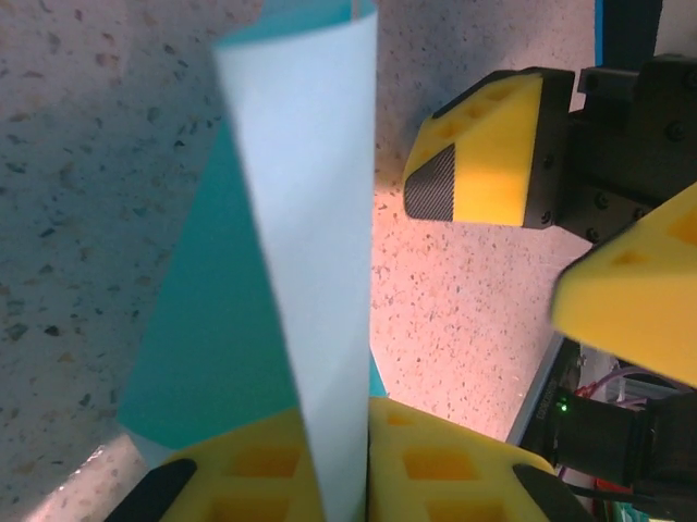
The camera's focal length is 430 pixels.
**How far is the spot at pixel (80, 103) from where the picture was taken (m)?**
0.081

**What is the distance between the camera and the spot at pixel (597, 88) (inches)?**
6.3

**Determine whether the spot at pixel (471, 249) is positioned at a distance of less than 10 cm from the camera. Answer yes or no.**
No

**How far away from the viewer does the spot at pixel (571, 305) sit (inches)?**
3.5

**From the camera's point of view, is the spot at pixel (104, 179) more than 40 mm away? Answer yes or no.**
Yes

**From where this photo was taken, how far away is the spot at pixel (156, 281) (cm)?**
9.6

